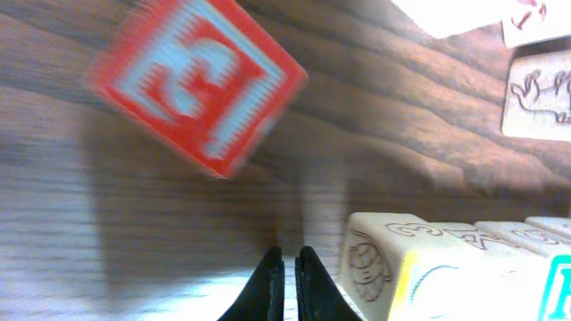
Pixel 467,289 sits 8cm from the camera.
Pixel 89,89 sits 8cm from the camera.
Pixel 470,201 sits 12cm from the camera.
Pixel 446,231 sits 10cm from the camera.
